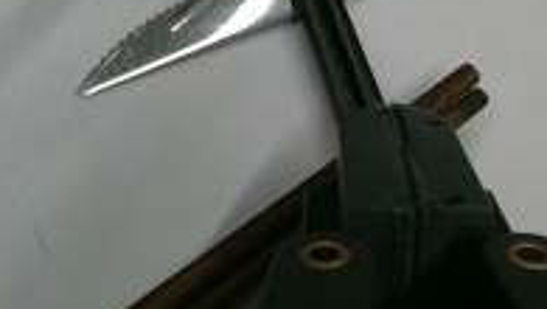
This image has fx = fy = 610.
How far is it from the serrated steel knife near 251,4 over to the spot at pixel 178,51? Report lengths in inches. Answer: From the serrated steel knife near 251,4 to the spot at pixel 178,51 it is 0.8 inches.
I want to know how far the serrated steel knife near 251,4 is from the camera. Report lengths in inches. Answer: From where the picture was taken, the serrated steel knife near 251,4 is about 5.4 inches away.
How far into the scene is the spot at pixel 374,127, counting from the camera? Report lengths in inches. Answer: The z-distance from the camera to the spot at pixel 374,127 is 3.6 inches.
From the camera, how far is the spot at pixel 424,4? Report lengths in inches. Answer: Along the camera's viewing axis, the spot at pixel 424,4 is 5.5 inches out.
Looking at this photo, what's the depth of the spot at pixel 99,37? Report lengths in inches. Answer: The estimated depth of the spot at pixel 99,37 from the camera is 5.2 inches.
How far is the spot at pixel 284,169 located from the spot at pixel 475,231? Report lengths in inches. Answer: The straight-line distance between the spot at pixel 284,169 and the spot at pixel 475,231 is 2.2 inches.
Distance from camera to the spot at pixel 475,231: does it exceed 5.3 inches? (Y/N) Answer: N.
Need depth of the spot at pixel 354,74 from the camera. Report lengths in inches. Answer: The distance between the lens and the spot at pixel 354,74 is 5.0 inches.
